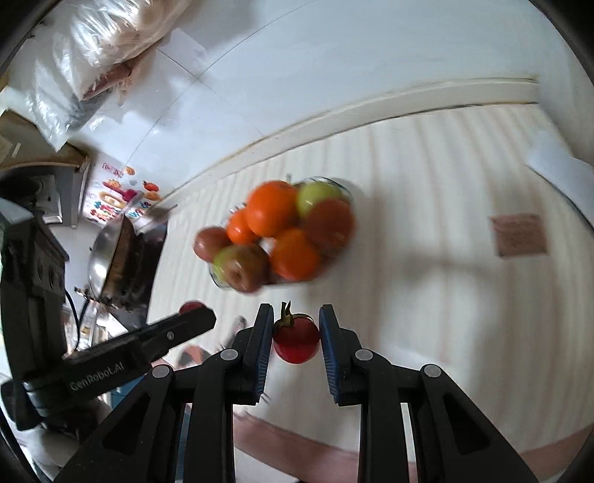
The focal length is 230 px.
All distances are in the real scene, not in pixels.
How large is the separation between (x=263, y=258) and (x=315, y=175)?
17.6 centimetres

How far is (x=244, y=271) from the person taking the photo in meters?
0.265

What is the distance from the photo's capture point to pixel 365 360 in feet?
0.231

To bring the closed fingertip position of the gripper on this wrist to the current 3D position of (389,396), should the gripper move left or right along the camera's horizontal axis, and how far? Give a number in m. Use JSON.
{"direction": "right", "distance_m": 0.026}

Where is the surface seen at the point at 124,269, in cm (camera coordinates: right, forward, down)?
(-51.7, 55.2, 5.0)

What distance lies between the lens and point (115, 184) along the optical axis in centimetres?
58.7

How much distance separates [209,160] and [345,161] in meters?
0.337

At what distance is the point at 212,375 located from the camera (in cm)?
6.3

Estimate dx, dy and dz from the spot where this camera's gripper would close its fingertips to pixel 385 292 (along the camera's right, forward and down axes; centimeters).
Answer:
(9.9, 11.0, 0.7)

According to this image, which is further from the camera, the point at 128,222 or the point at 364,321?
the point at 128,222

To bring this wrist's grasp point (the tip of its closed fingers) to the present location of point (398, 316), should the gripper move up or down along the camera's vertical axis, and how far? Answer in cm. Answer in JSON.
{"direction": "down", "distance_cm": 3.2}

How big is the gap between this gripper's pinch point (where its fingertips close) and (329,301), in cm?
15.3

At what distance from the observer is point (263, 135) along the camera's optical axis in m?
0.414

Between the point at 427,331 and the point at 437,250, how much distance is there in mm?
87

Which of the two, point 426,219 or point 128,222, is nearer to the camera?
point 426,219

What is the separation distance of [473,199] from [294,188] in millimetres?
234

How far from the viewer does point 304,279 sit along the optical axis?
0.892 ft

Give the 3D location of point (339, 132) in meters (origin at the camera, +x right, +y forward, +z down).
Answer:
(0.079, 0.371, -0.217)

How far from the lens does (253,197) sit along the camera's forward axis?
0.981 ft

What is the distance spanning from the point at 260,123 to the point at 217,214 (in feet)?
0.740

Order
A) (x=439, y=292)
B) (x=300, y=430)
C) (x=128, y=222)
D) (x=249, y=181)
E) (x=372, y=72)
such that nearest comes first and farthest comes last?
1. (x=439, y=292)
2. (x=300, y=430)
3. (x=372, y=72)
4. (x=249, y=181)
5. (x=128, y=222)

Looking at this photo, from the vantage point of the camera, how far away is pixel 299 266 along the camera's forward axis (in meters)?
0.261

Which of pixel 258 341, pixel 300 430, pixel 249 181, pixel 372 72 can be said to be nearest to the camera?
pixel 258 341

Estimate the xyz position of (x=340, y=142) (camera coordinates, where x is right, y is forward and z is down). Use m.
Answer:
(0.078, 0.357, -0.188)

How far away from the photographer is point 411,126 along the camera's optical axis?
286mm

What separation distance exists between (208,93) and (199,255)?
11.35 inches
